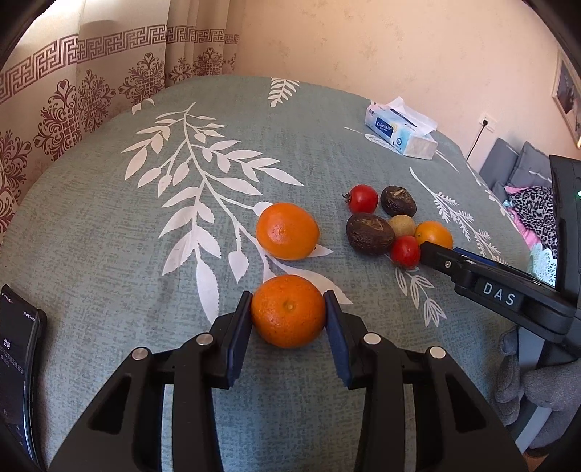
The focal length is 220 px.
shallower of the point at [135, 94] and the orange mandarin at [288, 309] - the orange mandarin at [288, 309]
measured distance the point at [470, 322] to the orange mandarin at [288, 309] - 17.5 centimeters
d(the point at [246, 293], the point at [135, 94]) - 52.2 centimeters
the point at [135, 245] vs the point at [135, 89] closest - the point at [135, 245]
